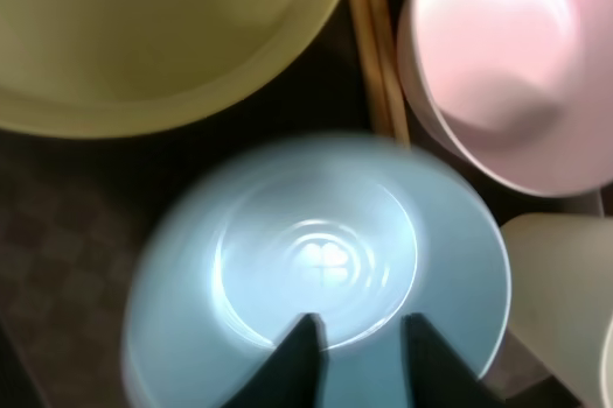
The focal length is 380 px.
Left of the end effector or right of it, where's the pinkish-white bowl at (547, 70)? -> right
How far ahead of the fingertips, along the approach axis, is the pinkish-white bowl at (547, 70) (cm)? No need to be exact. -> 12
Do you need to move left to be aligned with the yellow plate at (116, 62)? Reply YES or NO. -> YES
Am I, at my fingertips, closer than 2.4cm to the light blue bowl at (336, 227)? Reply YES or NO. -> NO
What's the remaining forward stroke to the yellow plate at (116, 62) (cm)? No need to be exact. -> 8
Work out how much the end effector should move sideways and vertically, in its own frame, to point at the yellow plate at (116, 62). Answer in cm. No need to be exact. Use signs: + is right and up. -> (-9, 6)
